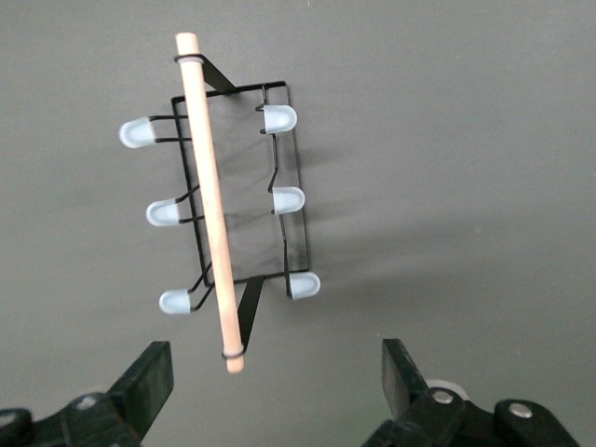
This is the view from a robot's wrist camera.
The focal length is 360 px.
- From this vantage point, how far off is the spot at pixel [209, 345]?
- about 469 millimetres
- From the spot at pixel [115, 277], how far is the spot at pixel [539, 204]?
- about 538 millimetres
- what is distance of the spot at pixel [115, 277] to the camera
- about 449 millimetres
